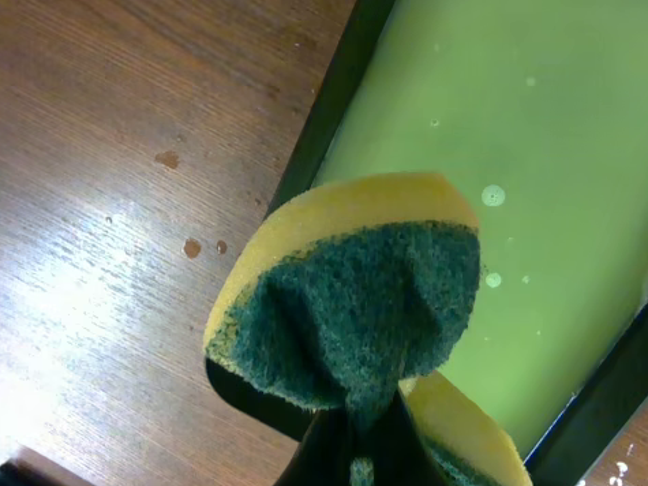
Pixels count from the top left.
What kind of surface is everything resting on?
A brown wood-grain surface

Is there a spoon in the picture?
No, there is no spoon in view.

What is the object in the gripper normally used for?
Scrubbing and cleaning

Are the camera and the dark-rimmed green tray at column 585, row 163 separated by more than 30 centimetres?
no

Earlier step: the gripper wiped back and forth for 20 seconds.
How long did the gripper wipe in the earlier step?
20 seconds

